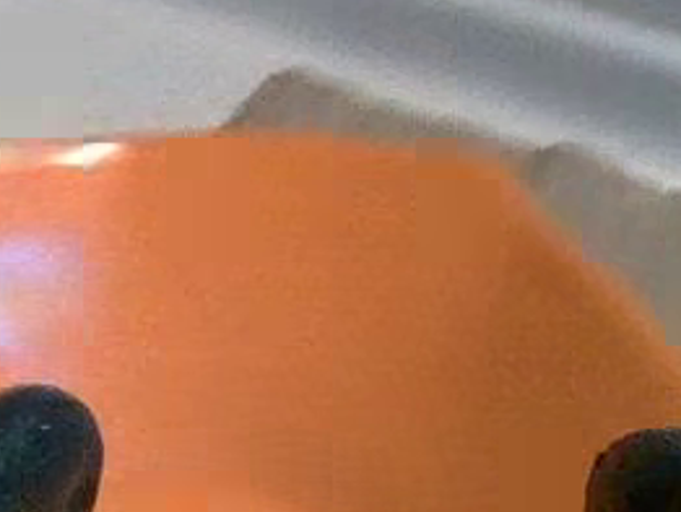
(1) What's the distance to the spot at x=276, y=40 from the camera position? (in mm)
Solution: 362
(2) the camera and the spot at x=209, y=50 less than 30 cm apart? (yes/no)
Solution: No
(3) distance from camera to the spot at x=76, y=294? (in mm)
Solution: 208
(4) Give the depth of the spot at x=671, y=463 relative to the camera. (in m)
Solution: 0.090
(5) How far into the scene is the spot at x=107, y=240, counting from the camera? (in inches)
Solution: 8.3
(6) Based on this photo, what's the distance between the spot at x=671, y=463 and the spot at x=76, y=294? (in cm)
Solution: 14.3
